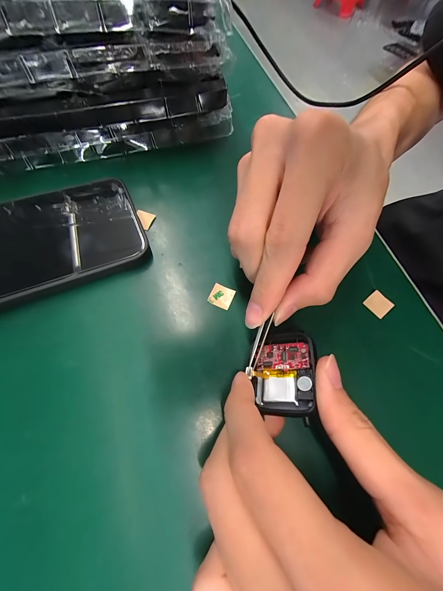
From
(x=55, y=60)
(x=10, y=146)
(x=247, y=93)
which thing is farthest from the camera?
(x=247, y=93)

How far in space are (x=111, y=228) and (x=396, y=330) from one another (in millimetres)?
291

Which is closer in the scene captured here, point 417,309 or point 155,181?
point 417,309

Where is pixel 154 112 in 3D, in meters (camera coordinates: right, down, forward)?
(-0.051, -0.140, 0.180)

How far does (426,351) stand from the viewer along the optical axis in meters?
0.154

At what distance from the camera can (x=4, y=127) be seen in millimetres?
161

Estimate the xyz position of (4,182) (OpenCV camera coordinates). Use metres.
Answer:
(-0.179, -0.093, 0.193)

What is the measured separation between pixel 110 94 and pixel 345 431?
255mm

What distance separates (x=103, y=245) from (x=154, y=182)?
0.107 meters

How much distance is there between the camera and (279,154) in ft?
0.374

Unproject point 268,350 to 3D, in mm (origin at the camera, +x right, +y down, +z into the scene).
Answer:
(28, 33, 139)

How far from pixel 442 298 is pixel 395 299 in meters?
0.179

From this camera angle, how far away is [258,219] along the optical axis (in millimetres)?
116

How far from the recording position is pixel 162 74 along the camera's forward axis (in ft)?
0.567

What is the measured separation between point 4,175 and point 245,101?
24.7 centimetres

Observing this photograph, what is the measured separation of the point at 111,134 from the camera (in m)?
0.186

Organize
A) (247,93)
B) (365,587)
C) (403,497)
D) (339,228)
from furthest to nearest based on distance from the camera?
(247,93) → (339,228) → (403,497) → (365,587)

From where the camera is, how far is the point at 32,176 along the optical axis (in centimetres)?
19.6

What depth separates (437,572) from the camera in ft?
0.234

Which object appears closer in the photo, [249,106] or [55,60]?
[55,60]

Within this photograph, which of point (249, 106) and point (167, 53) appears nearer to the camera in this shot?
point (167, 53)

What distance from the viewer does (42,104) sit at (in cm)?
16.5

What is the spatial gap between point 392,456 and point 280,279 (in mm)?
85
